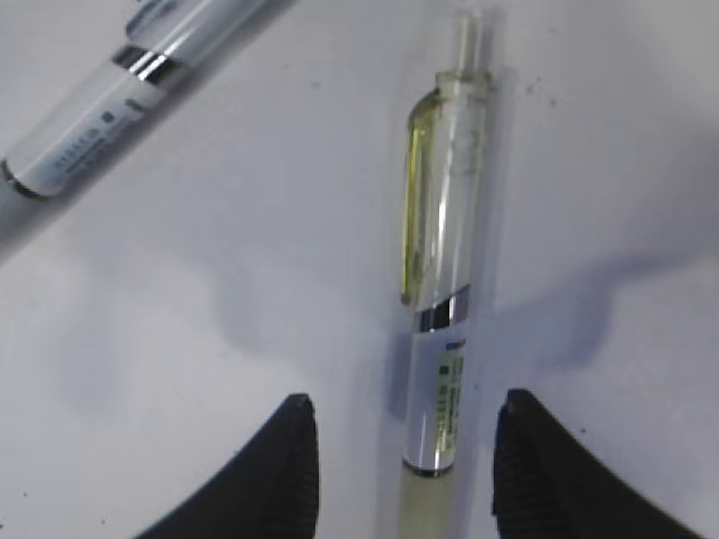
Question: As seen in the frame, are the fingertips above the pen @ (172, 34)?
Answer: No.

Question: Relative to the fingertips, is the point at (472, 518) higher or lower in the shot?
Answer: The point at (472, 518) is lower in the shot.

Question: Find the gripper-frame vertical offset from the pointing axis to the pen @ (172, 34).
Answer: It's 6.6 centimetres up in the gripper's frame.

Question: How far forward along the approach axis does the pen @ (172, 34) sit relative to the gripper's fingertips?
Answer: The pen @ (172, 34) is 2.8 centimetres ahead.

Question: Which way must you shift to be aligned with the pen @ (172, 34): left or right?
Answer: Pretty sure it's left.

